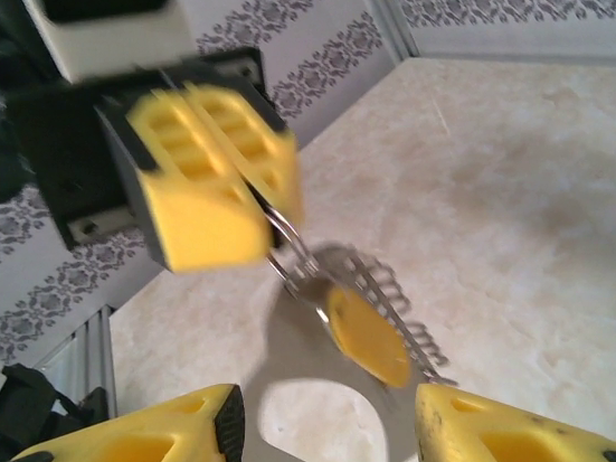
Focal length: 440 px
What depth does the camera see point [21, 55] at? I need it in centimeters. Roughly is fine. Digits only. 20
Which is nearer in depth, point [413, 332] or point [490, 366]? point [490, 366]
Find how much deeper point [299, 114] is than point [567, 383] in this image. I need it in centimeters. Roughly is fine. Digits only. 53
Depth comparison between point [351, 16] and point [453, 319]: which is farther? point [351, 16]
